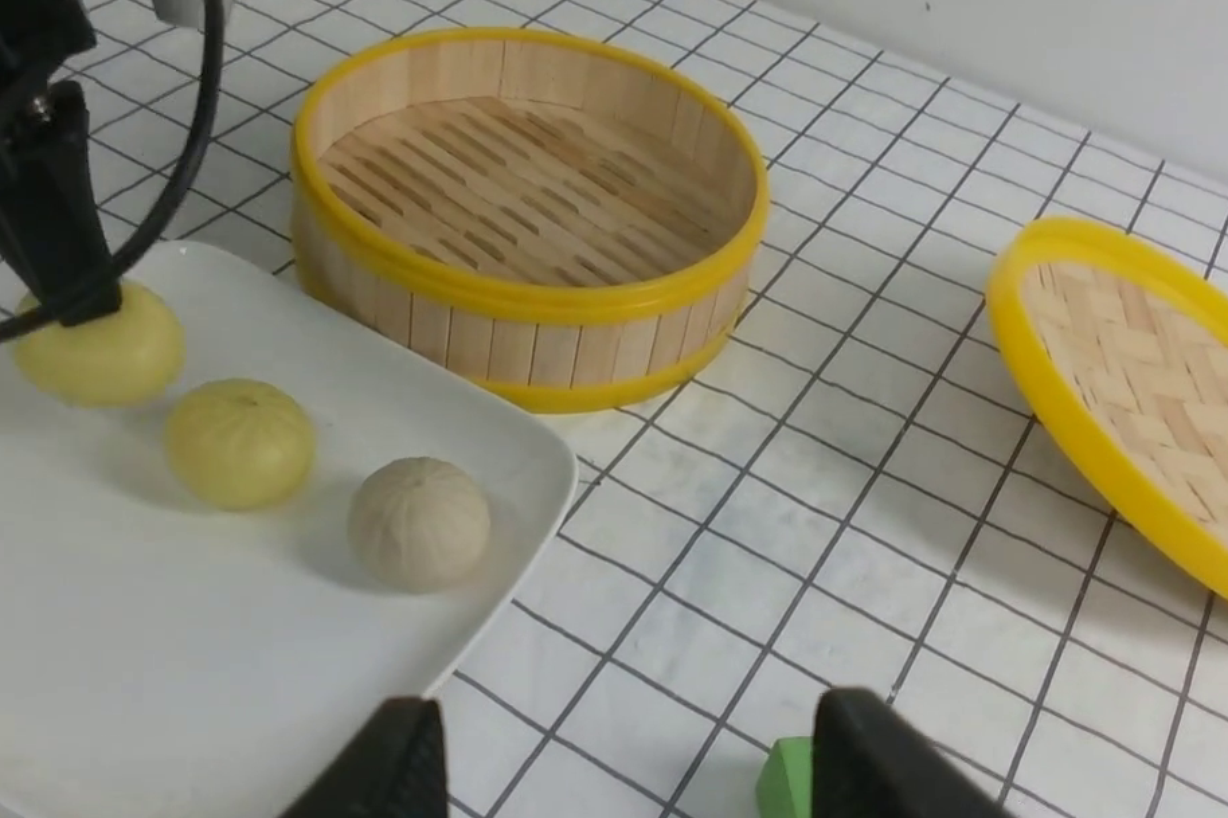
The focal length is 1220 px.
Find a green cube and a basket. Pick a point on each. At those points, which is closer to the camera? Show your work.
Green cube: at (787, 773), depth ≈ 38.6 cm
Basket: at (531, 179), depth ≈ 61.2 cm
Compare the depths: 38.6 < 61.2
Closer: green cube
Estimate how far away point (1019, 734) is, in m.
0.45
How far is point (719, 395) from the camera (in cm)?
56.1
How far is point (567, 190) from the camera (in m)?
0.61
